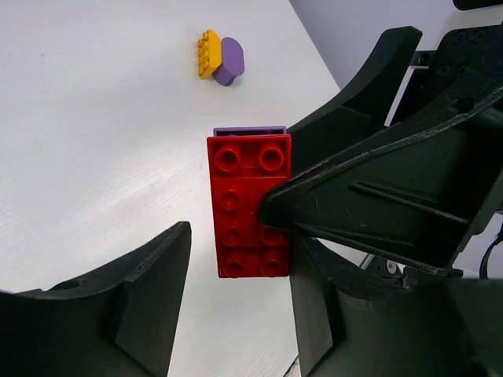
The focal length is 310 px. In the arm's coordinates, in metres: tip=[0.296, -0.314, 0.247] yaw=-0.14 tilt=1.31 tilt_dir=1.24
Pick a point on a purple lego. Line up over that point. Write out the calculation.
Purple lego: pixel (231, 68)
Going straight down, the gripper lands at: (236, 228)
Offset right in the image ≈ 0.097 m
Offset up in the image ≈ 0.283 m
Image right, in the arm's axes = (cos(yaw), sin(yaw)) = (cos(-0.14), sin(-0.14)) = (0.990, -0.140)
Image up, in the arm's axes = (-sin(yaw), cos(yaw)) = (0.140, 0.990)
Move = offset right · image right + offset up · image up = 0.097 · (0.990, -0.140) + 0.283 · (0.140, 0.990) = (0.136, 0.267) m
Goal = tip + move = (0.296, -0.314) + (0.136, 0.267) = (0.432, -0.047) m
Length of the move = √(0.136² + 0.267²) = 0.300 m
Lined up before moving (within 0.02 m)? 0.300 ≥ 0.02, so no
